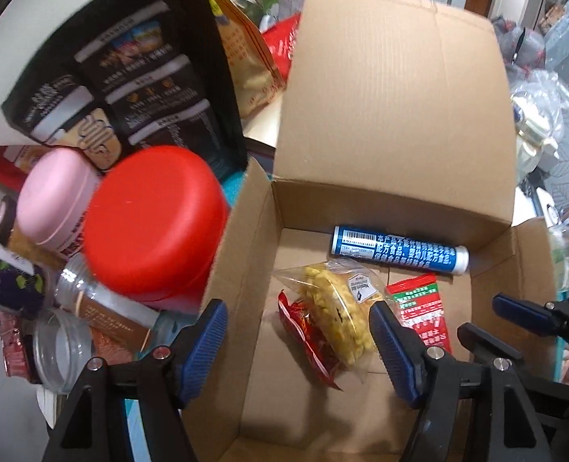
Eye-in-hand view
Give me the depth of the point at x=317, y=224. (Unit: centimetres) 24.7 centimetres
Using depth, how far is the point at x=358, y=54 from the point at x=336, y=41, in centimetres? 2.4 centimetres
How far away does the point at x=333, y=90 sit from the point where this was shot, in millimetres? 180 millimetres
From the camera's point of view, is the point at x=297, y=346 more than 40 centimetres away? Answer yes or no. no
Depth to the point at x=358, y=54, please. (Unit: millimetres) 172 millimetres
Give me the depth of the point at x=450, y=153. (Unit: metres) 0.166 metres
